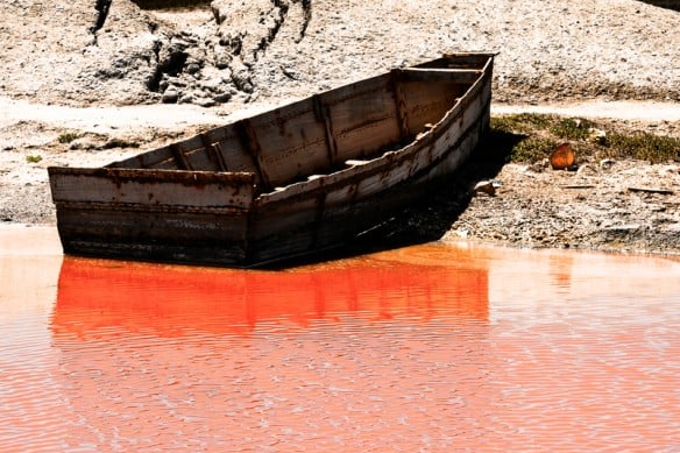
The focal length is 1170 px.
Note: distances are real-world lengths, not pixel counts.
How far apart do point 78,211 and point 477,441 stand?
23.9 ft

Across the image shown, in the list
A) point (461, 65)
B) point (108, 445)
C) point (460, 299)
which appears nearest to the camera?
point (108, 445)

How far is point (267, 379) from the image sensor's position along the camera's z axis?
950cm

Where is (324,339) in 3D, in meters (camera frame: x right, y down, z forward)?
(-0.14, 1.04, 10.74)

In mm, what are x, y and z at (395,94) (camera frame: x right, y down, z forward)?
(835, -1986, 17595)

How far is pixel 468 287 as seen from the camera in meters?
13.0

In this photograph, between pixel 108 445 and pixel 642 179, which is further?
pixel 642 179

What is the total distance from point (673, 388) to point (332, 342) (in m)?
3.05

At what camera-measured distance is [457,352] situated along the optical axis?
10360 millimetres

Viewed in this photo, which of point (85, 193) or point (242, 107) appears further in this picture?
point (242, 107)

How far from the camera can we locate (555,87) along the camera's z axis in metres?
22.3

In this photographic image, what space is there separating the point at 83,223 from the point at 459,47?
1154 centimetres

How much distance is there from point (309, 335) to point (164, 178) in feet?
10.9

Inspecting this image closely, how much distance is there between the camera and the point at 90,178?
13563mm

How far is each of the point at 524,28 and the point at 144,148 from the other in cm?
881

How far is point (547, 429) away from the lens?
8.36 meters

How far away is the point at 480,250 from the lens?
14962 mm

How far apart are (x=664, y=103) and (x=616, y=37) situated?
2375 millimetres

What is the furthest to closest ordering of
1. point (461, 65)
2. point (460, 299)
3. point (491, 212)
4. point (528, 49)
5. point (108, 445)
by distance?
1. point (528, 49)
2. point (461, 65)
3. point (491, 212)
4. point (460, 299)
5. point (108, 445)

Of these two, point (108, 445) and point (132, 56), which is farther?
point (132, 56)

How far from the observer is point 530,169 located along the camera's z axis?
17335 millimetres

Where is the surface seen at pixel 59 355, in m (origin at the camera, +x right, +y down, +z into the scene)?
(-2.42, 1.12, 10.11)

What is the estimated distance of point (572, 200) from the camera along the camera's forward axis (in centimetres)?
1606
